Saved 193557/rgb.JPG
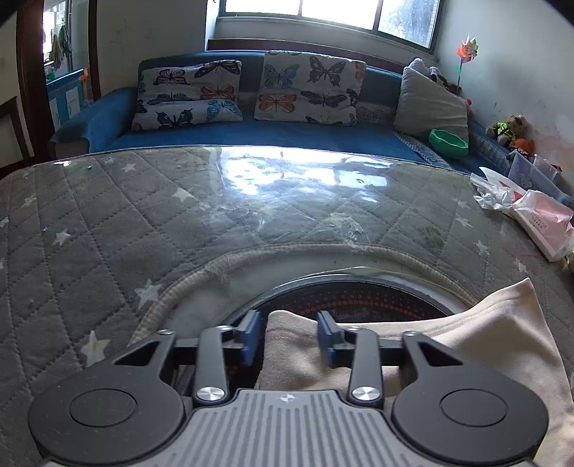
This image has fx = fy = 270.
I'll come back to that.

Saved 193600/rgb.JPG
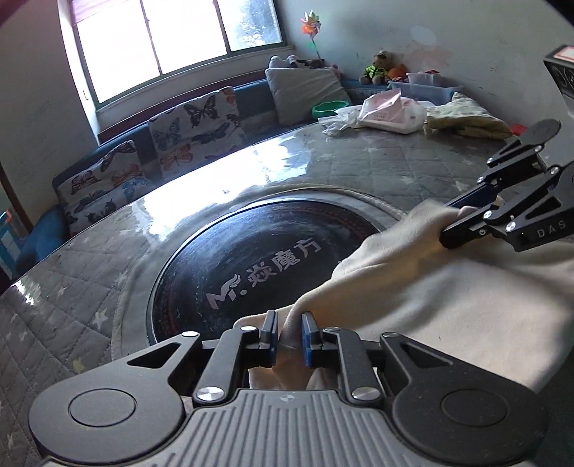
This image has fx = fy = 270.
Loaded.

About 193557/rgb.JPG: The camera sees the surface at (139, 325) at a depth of 15.6 cm.
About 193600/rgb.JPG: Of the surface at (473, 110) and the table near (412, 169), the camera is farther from the surface at (473, 110).
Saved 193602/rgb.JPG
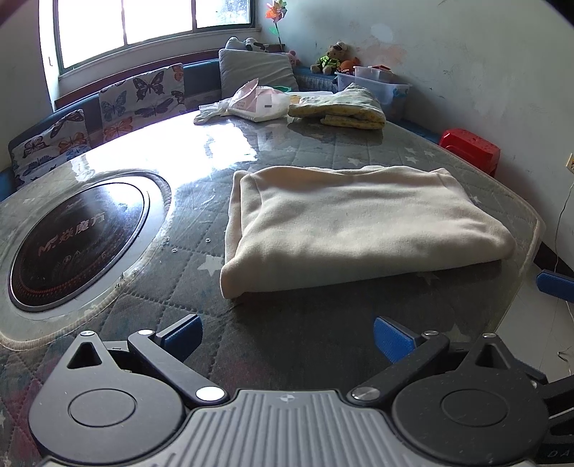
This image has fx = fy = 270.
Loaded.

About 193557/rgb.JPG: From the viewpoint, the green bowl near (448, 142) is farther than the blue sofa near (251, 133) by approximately 18.2 cm.
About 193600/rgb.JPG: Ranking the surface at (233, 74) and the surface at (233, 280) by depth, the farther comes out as the surface at (233, 74).
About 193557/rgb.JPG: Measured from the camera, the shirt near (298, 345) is 13.8 cm away.
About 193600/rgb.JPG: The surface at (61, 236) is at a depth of 110.7 cm.
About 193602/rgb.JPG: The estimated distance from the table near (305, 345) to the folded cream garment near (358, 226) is 10.6 cm.
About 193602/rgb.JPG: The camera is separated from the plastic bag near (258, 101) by 44.1 cm.
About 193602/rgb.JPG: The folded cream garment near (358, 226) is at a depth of 21.5 cm.
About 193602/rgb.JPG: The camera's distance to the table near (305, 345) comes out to 17.0 cm.
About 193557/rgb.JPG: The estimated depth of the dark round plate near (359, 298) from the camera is 19.5 cm.
